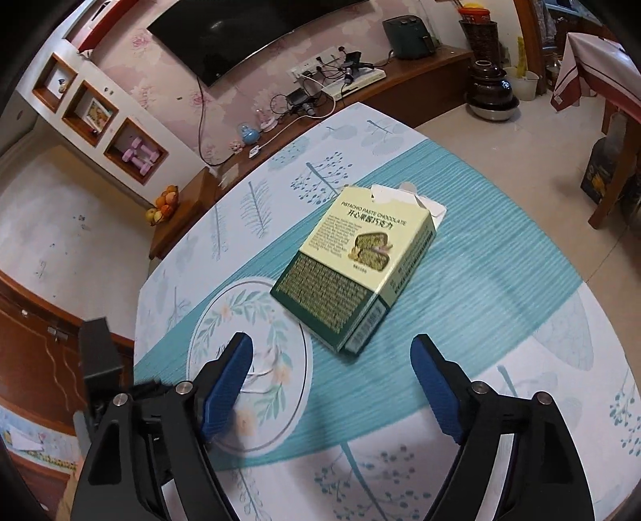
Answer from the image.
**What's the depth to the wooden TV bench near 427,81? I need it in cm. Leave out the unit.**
100.0

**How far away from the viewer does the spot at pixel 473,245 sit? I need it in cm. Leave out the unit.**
16.5

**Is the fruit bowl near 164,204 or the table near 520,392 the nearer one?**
table

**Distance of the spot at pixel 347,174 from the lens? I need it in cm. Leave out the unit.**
26.9

